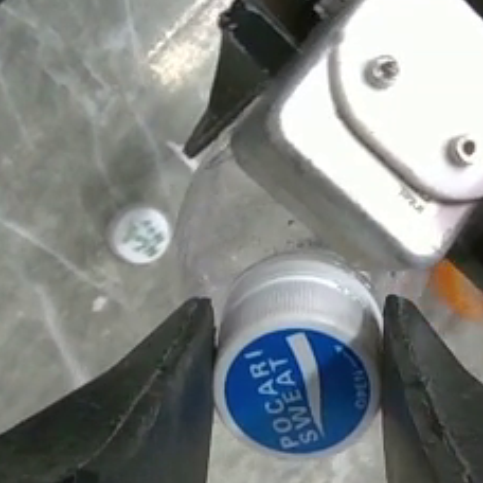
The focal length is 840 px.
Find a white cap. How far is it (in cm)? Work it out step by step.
Pixel: (299, 337)
Edges: (293, 457), (303, 253)
Size in pixels = √((303 - 293)² + (457 - 253)²) = 204 px
Physical size ≈ 3.6 cm
Depth = focal length × physical size / size in pixels = 840 × 3.6 / 204 = 14.8 cm
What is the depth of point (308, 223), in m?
0.160
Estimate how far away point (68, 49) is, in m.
0.403
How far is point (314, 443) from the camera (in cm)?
14.5
